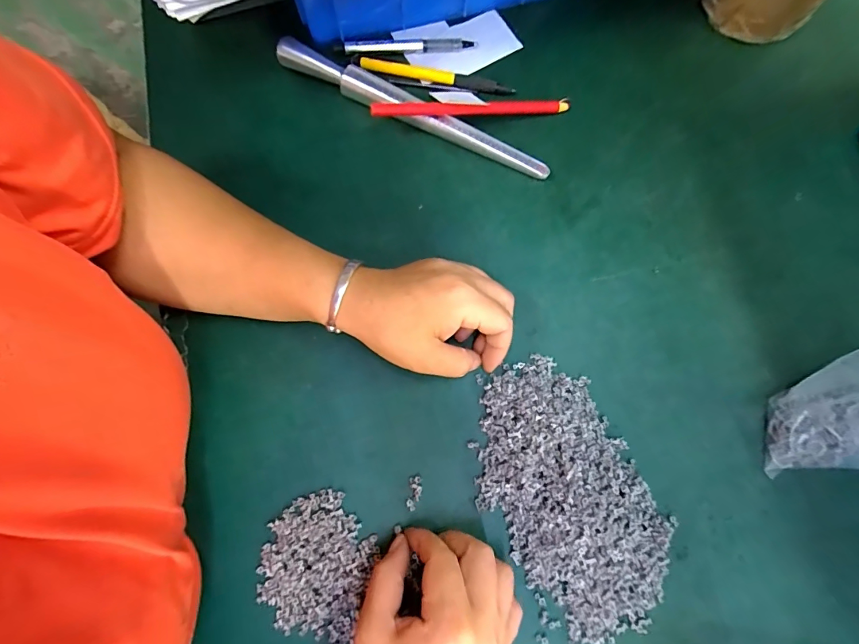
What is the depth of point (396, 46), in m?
0.35
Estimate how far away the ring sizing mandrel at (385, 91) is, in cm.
33.7
